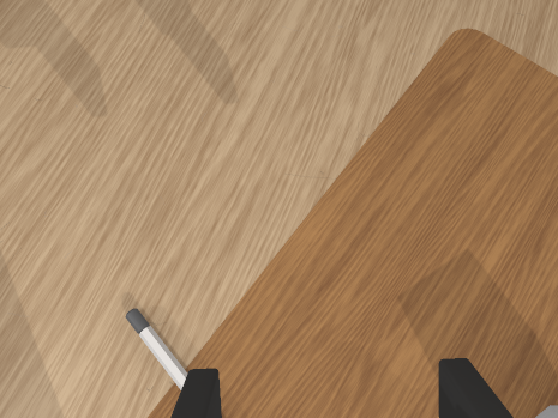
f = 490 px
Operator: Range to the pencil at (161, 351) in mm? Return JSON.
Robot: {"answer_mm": 254}
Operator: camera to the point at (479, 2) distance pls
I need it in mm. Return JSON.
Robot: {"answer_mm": 350}
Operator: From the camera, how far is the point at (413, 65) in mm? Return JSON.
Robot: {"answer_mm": 329}
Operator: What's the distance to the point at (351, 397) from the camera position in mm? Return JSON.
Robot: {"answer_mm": 255}
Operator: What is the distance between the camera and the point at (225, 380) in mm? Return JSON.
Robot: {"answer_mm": 256}
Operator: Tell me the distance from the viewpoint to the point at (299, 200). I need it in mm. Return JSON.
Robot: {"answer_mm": 293}
